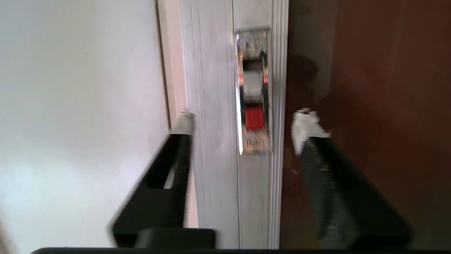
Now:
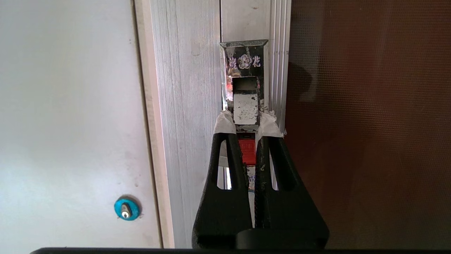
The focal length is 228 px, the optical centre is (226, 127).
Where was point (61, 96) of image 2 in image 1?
[93, 87]
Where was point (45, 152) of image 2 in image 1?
[79, 137]
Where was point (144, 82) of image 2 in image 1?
[166, 73]
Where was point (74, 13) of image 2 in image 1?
[105, 12]
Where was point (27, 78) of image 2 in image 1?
[64, 71]
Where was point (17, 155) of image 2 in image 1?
[56, 139]
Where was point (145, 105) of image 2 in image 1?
[166, 94]
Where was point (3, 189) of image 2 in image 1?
[45, 169]
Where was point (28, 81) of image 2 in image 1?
[65, 74]
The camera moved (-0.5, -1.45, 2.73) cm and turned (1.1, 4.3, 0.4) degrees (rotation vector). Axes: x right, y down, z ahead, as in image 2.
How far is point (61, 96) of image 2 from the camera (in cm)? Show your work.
Match in image 1: (93, 87)
Lens distortion: small
Without the rotation = (93, 87) rotated by (-1.1, -4.3, -0.4) degrees = (69, 91)
Shift in x = 69 - 61 = 8 px, too small to triangulate
Depth by eye: about 37.2 cm
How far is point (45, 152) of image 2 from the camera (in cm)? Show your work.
Match in image 1: (79, 137)
Lens distortion: small
Without the rotation = (79, 137) rotated by (-1.1, -4.3, -0.4) degrees = (53, 143)
Shift in y = 143 - 152 = -9 px, too small to triangulate
Depth by eye: about 39.9 cm
